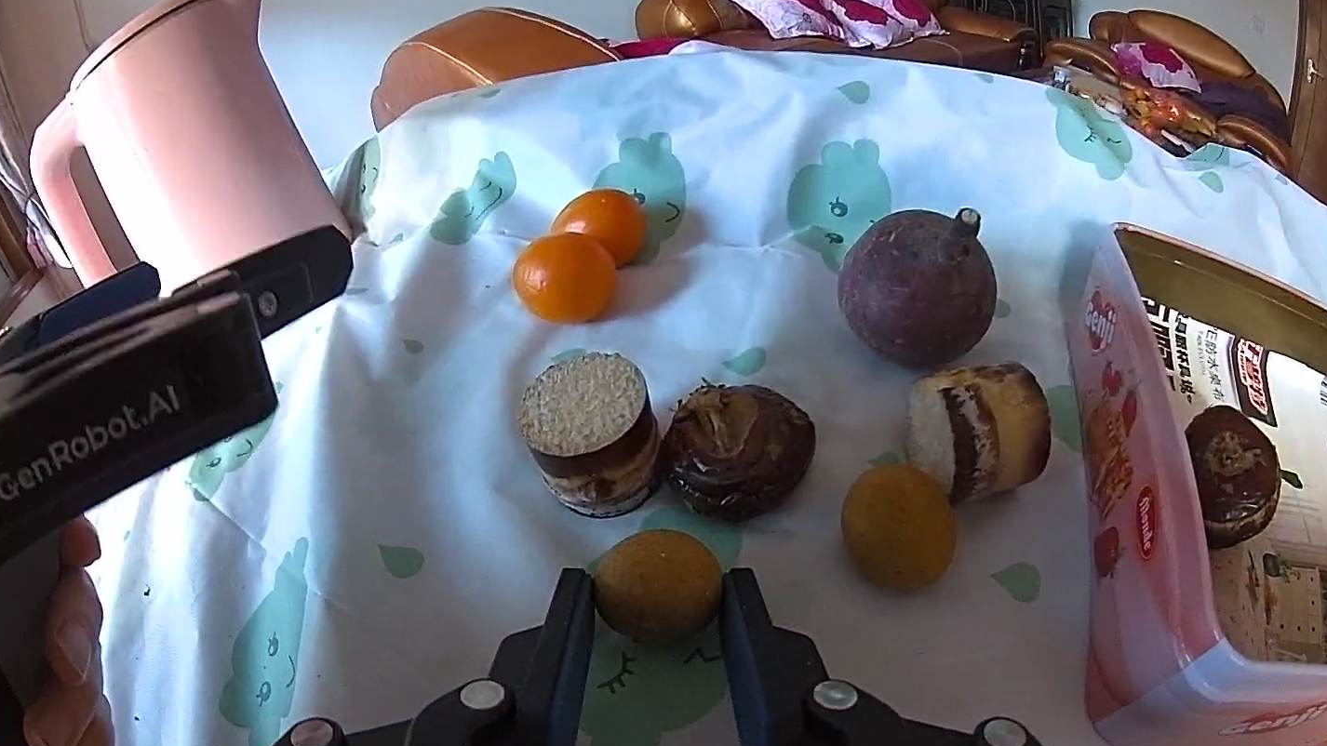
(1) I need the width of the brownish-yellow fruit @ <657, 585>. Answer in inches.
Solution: 1.0 inches.
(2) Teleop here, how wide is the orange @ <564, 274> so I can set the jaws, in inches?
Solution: 1.5 inches.
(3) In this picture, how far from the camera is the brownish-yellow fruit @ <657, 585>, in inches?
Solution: 4.4 inches.
